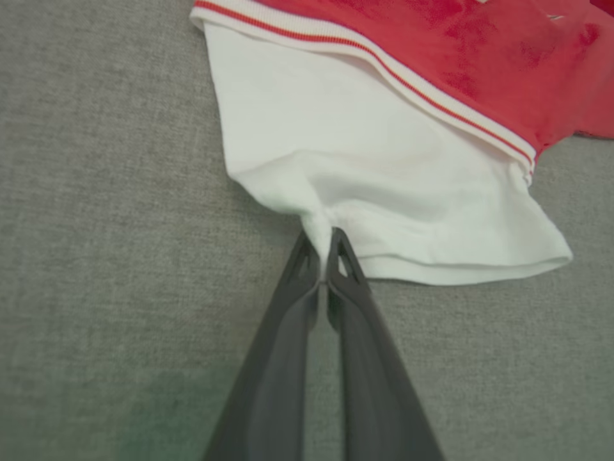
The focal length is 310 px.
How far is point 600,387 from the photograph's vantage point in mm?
138

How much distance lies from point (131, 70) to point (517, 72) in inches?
7.25

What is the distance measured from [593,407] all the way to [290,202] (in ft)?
0.548

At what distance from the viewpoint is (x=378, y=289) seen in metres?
0.113

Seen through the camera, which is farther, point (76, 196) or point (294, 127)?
point (294, 127)

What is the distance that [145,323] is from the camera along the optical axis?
0.086 m

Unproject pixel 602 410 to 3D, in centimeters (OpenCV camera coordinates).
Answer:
(13.7, 8.4, 13.6)

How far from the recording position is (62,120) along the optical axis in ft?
0.302

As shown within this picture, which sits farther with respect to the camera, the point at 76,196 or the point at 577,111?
the point at 577,111

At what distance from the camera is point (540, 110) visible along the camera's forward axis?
15.4cm

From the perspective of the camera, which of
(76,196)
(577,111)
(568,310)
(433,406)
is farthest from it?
(577,111)

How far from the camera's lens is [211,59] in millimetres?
112

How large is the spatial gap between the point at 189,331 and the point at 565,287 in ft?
0.542

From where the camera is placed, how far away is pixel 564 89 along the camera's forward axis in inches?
6.41

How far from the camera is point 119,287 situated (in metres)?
0.086

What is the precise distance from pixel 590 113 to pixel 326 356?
0.219 meters

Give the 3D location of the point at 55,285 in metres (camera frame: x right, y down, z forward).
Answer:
(-0.066, 0.015, 0.082)

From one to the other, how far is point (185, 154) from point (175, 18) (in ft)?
0.199

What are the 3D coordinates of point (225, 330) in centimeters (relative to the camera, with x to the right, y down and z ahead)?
(-2.4, 2.9, 9.2)

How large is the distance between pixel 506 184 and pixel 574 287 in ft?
0.206

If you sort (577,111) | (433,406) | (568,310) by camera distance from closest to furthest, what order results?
(433,406) → (568,310) → (577,111)

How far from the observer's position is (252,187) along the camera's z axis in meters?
0.098

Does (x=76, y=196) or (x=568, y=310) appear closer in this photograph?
(x=76, y=196)
